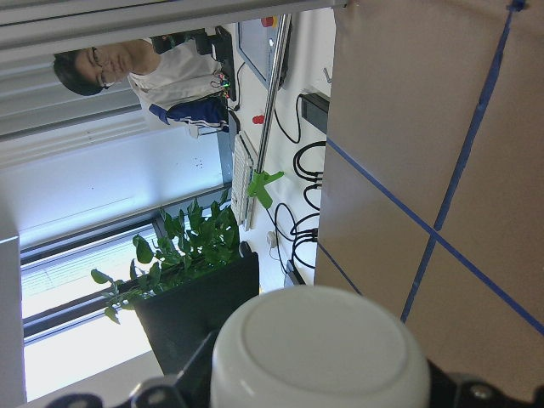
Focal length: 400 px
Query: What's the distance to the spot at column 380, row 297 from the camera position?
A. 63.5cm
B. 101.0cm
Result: A.
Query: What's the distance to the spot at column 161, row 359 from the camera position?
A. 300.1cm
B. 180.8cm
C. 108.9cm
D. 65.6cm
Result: C.
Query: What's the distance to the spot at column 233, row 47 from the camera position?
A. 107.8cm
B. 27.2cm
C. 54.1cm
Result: A.
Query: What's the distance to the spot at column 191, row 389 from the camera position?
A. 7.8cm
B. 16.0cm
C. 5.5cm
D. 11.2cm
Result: D.
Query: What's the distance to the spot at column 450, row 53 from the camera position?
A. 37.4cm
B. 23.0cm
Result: A.
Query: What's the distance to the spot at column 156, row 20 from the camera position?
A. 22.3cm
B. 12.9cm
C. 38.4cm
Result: C.
